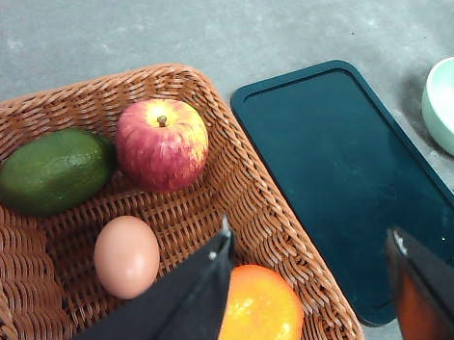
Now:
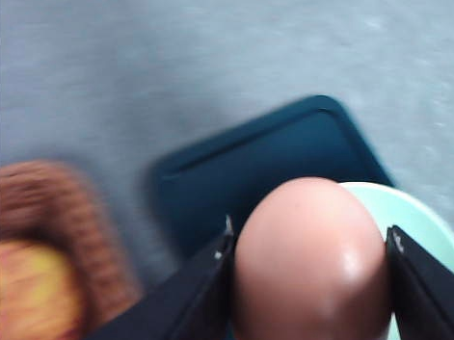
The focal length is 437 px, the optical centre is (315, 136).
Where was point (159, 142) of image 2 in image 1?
[234, 82]
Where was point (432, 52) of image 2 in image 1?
[414, 44]
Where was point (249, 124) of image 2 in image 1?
[293, 75]
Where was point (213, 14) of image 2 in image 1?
[263, 11]
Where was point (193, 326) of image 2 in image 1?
on the gripper
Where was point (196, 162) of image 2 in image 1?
[259, 94]
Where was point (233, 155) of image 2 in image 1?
[284, 93]
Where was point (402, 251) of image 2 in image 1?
on the gripper
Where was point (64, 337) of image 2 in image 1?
[202, 158]
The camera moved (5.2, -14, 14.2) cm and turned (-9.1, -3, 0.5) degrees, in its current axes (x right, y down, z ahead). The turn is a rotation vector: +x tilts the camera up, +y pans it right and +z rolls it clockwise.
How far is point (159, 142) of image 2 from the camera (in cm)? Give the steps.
Match in image 1: (234, 82)
Lens distortion: small
Corrected for the turn = (234, 82) rotated by (9.1, 3, -0.5) degrees = (254, 11)
Shift in y = 11 − 142 = -131 px
Pixels from centre = 11 − 136 = -125 px
Depth = (focal length × move down − pixels from centre × move ahead) ÷ shift = (437 × (-14) − (-125) × 14.2) ÷ (-131) = (-6118 − (-1775)) ÷ (-131) = -4343 ÷ (-131) = 33.2 cm
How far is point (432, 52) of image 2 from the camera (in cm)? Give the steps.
Match in image 1: (414, 44)
Lens distortion: small
Corrected for the turn = (414, 44) rotated by (9.1, 3, -0.5) degrees = (443, -35)
Shift in y = -35 − 52 = -87 px
Pixels from centre = -35 − 136 = -171 px
Depth = (focal length × move down − pixels from centre × move ahead) ÷ shift = (437 × (-14) − (-171) × 14.2) ÷ (-87) = (-6118 − (-2428.2)) ÷ (-87) = -3689.8 ÷ (-87) = 42.4 cm
